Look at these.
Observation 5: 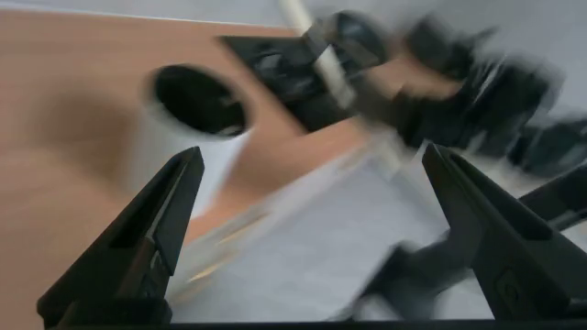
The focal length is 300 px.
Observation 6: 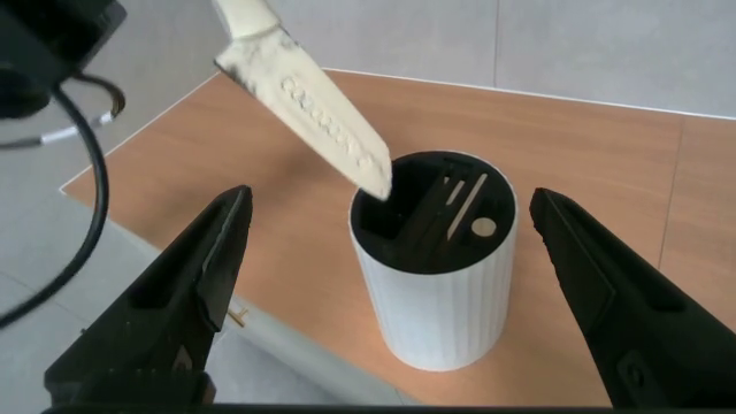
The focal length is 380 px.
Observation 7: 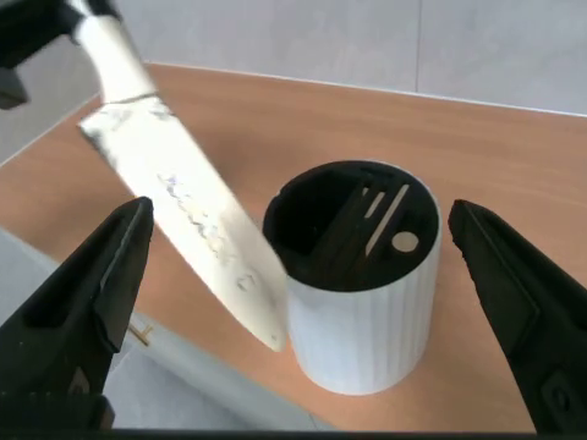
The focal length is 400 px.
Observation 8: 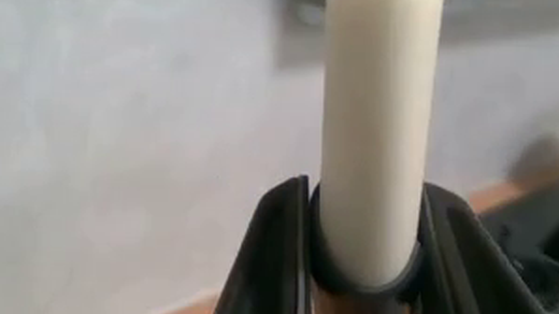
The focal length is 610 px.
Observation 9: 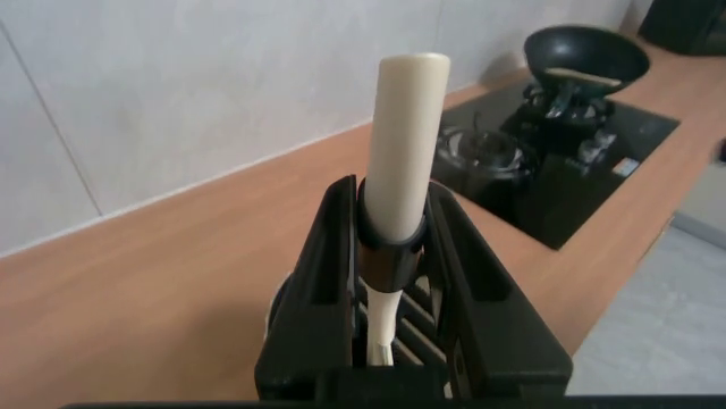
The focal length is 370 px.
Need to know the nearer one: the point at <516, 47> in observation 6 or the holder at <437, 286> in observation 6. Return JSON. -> {"answer": "holder at <437, 286> in observation 6"}
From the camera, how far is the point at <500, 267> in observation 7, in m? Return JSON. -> {"answer_m": 0.11}
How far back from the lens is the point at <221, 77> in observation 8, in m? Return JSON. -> {"answer_m": 0.79}
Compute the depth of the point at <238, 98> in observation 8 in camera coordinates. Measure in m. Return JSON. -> {"answer_m": 0.82}
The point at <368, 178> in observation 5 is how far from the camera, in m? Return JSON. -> {"answer_m": 2.27}
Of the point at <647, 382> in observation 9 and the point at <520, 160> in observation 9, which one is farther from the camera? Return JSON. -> {"answer": "point at <647, 382> in observation 9"}
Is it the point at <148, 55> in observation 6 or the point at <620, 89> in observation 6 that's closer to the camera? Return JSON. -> {"answer": "point at <620, 89> in observation 6"}
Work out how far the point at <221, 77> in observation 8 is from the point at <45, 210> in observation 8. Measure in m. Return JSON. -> {"answer_m": 0.26}
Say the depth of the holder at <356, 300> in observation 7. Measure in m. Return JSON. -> {"answer_m": 0.29}
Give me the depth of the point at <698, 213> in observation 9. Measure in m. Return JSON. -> {"answer_m": 1.63}
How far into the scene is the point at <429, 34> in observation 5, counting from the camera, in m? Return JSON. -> {"answer_m": 1.82}
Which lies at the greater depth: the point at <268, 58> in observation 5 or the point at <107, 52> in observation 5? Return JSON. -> {"answer": "point at <268, 58> in observation 5"}
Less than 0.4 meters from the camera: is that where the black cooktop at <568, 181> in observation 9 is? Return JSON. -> {"answer": false}
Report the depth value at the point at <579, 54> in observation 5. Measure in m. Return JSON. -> {"answer_m": 1.74}
